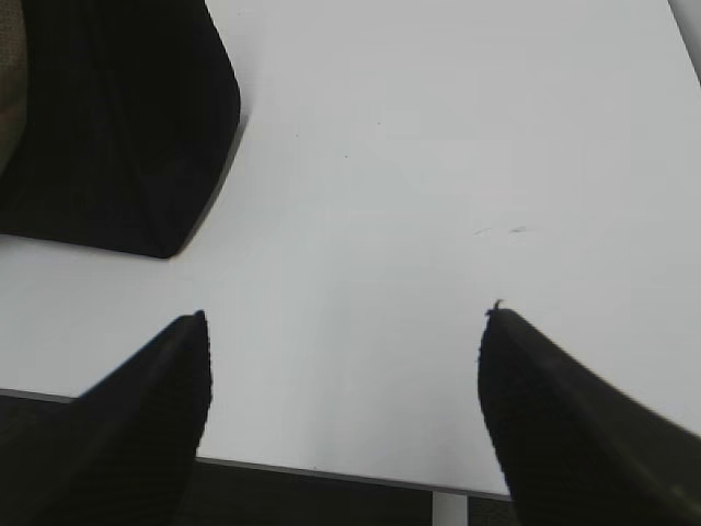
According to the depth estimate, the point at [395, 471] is 30.1 centimetres from the camera.
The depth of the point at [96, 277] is 36.7 centimetres.
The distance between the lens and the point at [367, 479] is 30.3 centimetres.
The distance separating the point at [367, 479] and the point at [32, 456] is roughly 26.2 centimetres.
